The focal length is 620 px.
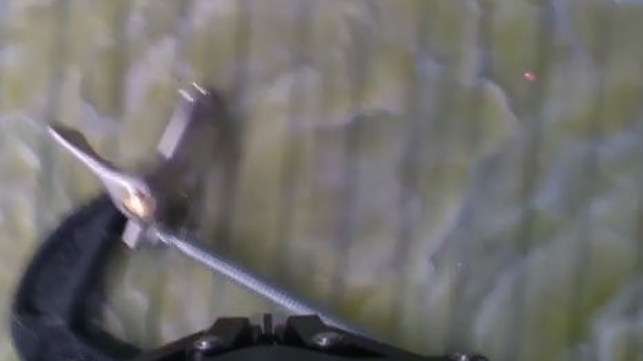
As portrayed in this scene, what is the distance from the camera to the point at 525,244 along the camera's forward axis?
0.433 m

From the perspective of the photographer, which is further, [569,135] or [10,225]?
[569,135]

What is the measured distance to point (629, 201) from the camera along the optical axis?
1.434 ft

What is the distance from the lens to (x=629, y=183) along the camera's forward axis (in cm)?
43.6

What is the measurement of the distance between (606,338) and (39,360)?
37.2 cm

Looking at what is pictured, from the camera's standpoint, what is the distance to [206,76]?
40.8cm

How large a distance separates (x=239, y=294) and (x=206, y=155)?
0.314 ft

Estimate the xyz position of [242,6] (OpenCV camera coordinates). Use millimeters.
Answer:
(-52, -116, 406)

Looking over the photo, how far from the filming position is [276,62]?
1.348ft

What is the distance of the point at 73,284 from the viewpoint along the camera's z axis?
0.392m

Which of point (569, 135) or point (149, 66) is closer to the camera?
point (149, 66)

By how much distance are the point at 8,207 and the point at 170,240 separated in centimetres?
11.1

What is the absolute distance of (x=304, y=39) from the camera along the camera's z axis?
0.411 m

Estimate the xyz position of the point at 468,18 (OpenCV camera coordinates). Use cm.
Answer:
(9.8, -10.8, 42.0)

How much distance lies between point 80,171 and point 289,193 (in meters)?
0.139

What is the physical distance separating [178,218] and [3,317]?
13.2 cm

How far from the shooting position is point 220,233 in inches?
16.36

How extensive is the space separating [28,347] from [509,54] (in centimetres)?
36.7

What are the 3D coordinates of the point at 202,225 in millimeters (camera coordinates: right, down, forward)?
(-80, 30, 414)

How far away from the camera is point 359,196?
0.422 metres
